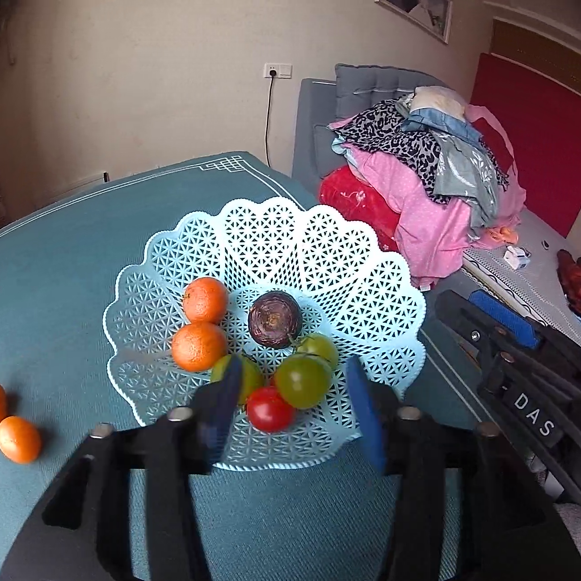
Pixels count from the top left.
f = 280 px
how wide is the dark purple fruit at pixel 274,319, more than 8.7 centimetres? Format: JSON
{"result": false}

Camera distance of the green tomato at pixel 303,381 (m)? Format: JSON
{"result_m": 0.139}

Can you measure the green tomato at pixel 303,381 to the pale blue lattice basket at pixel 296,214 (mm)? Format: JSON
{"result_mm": 160}

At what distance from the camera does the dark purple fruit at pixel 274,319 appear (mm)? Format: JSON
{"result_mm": 194}

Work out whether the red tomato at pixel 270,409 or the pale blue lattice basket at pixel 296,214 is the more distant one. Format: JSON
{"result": "pale blue lattice basket"}

